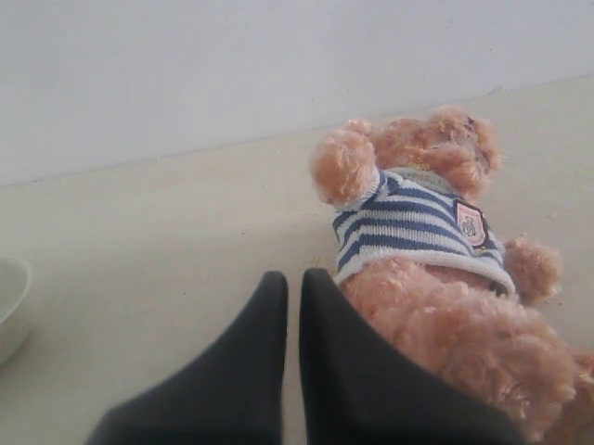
Input: Check whether the distance from the camera to pixel 528,279 exceeds 50 cm.
A: Yes
B: No
Output: B
Input: How big is the depth gap between pixel 142,240 and the teddy bear at pixel 427,251?
A: 35 cm
B: 13 cm
C: 8 cm
D: 22 cm
Output: D
Input: How far from the camera would you say pixel 448,85 is?
A: 19 cm
B: 29 cm
C: 45 cm
D: 68 cm
Output: D
